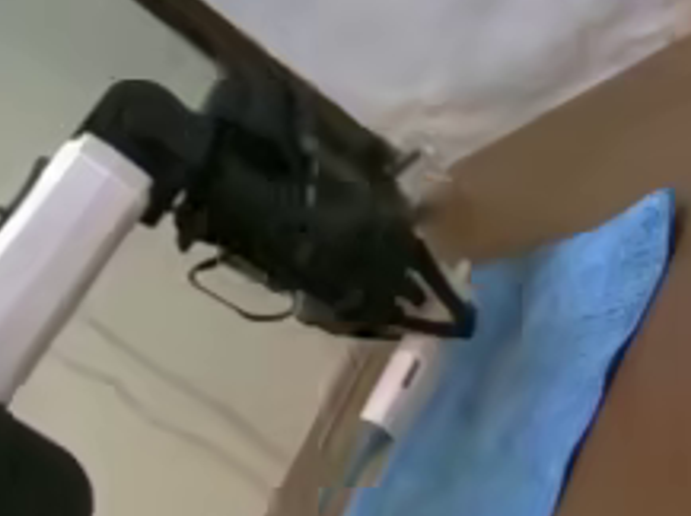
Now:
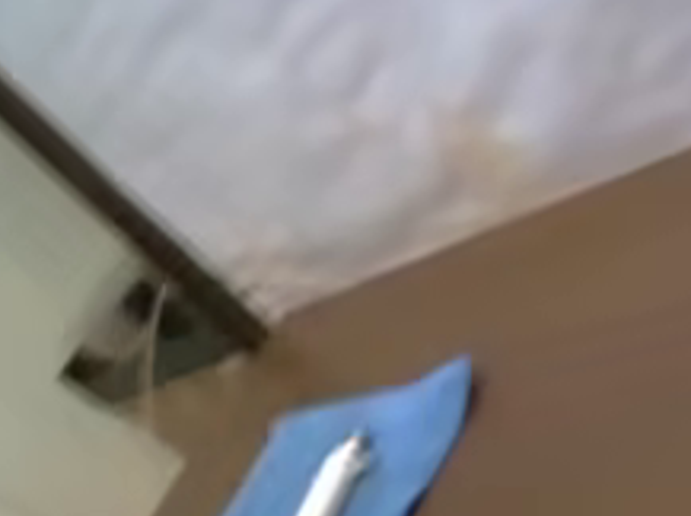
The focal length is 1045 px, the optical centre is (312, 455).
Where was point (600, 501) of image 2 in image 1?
out of view
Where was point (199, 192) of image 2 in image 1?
[348, 44]
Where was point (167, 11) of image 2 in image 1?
out of view
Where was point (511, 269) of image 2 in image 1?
out of view
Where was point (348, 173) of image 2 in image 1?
out of view
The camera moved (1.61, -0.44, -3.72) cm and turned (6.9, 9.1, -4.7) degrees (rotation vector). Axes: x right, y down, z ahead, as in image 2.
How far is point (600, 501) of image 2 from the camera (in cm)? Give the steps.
Same point in image 1: out of view, so can't triangulate
Depth by eye ~ 53.1 cm
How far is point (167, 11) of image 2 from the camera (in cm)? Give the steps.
Same point in image 1: out of view, so can't triangulate
Depth by eye ~ 86.9 cm
